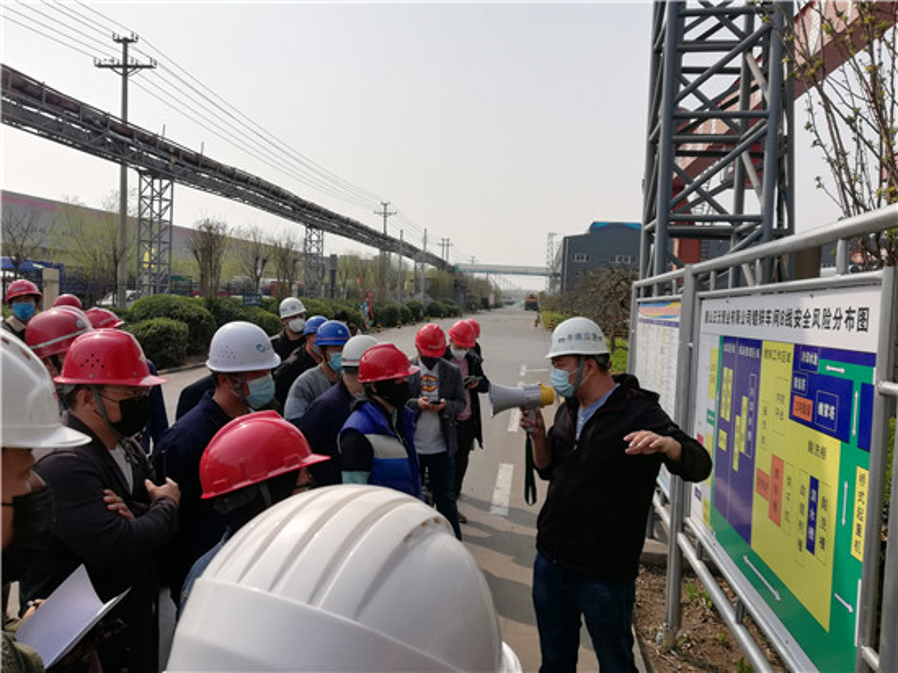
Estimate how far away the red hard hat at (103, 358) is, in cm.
192.0
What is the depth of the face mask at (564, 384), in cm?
292.0
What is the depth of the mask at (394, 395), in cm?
322.0
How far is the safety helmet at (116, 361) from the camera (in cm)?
192.0
